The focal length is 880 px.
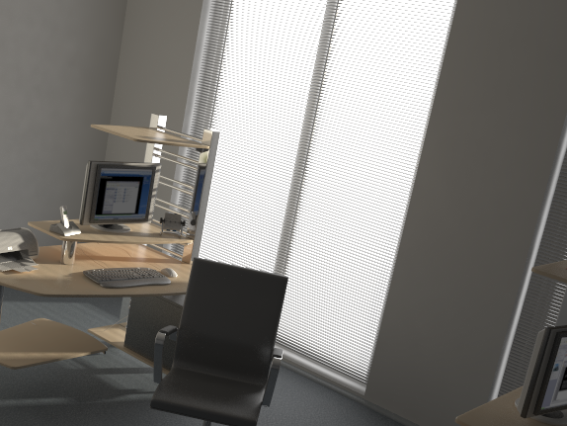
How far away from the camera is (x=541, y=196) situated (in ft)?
16.1

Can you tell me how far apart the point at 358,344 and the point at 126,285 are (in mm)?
1793

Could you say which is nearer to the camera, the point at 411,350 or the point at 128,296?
the point at 128,296

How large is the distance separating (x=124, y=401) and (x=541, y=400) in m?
2.51

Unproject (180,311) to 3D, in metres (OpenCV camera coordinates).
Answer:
(-0.61, 0.58, 5.13)

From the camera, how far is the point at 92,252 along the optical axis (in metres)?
5.23

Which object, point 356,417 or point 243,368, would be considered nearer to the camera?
point 243,368

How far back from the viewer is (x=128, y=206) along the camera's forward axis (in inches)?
205

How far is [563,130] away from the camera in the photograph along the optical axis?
191 inches

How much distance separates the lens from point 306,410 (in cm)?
538

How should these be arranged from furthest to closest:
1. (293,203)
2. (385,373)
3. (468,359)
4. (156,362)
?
(293,203), (385,373), (468,359), (156,362)

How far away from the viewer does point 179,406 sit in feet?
12.6

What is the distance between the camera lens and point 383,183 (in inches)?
221

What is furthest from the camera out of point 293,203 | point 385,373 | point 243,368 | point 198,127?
point 198,127

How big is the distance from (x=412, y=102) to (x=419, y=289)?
3.86 feet

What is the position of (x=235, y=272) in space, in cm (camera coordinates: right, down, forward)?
(-24, 30, 434)

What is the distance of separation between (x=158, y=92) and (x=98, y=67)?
54 cm

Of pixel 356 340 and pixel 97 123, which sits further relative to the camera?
pixel 97 123

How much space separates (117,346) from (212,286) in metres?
1.39

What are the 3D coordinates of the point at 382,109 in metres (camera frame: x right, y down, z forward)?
(0.64, -0.67, 5.73)

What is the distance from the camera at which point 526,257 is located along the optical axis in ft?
16.3

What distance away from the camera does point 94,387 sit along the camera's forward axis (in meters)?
5.09

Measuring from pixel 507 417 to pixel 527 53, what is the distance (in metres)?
2.26
